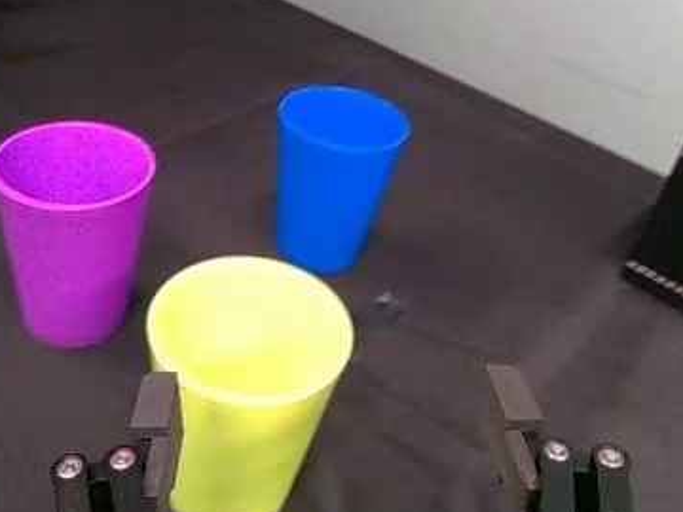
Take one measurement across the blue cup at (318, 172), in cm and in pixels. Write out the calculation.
Actual span ~ 5.3 cm
Endpoints: (279, 156), (381, 199)
Apparent span = sqrt((381 - 279)**2 + (199 - 156)**2) = 111 px
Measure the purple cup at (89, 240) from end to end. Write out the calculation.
Actual span ~ 9.3 cm
Endpoints: (62, 122), (110, 333)
Apparent span = sqrt((110 - 62)**2 + (333 - 122)**2) = 216 px
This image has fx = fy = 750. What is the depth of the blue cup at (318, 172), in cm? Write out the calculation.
Depth = focal length * actual span / apparent span = 750 * 5.3 / 111 = 35.8 cm
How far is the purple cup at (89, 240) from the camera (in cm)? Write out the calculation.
Depth = focal length * actual span / apparent span = 750 * 9.3 / 216 = 32.3 cm
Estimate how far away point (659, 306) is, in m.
0.405
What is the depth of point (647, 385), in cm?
35.2
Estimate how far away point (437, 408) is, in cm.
32.1
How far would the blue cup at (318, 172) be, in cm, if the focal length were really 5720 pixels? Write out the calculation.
Depth = focal length * actual span / apparent span = 5720 * 5.3 / 111 = 273.1 cm
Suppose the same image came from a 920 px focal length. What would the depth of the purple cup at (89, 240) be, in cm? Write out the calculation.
Depth = focal length * actual span / apparent span = 920 * 9.3 / 216 = 39.6 cm
